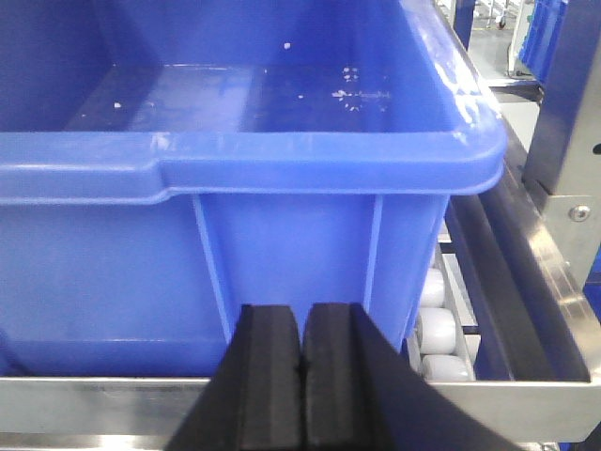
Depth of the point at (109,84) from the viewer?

It's about 574 mm away.

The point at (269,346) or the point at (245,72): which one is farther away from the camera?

The point at (245,72).

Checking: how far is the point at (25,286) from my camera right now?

About 215 mm.

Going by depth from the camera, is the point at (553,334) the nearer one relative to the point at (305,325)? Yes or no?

no

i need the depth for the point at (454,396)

I'd estimate 254 mm.

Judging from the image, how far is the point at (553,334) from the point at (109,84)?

It comes to 536 mm.

